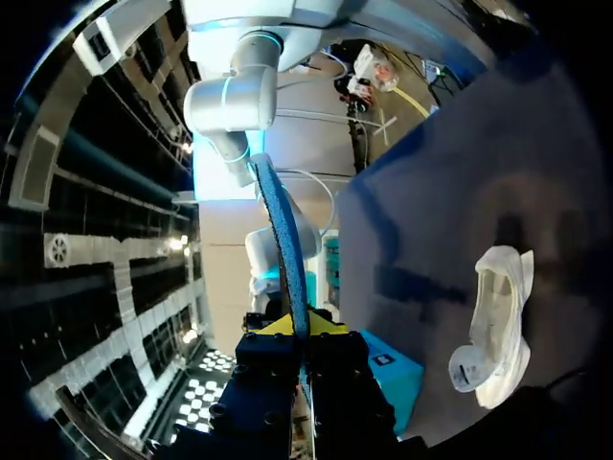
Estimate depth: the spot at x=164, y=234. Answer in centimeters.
578.5 cm
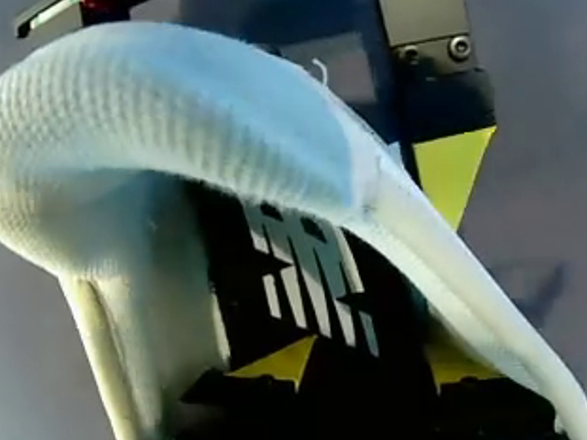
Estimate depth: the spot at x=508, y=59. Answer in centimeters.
13.3 cm
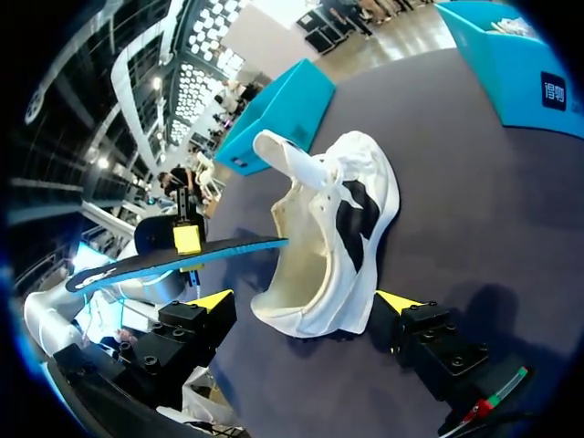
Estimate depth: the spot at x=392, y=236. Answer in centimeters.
21.7 cm
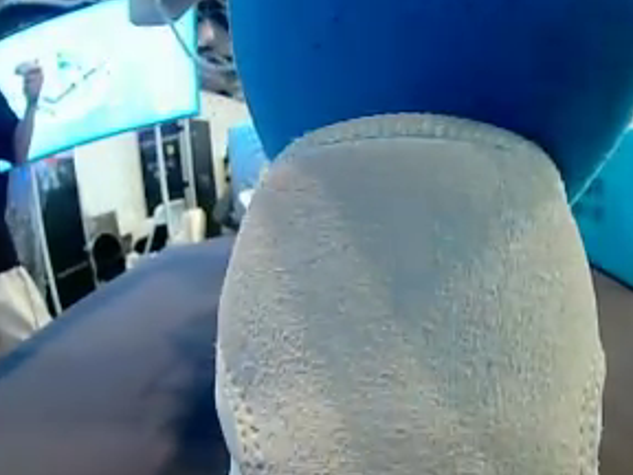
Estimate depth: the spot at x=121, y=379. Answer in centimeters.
30.7 cm
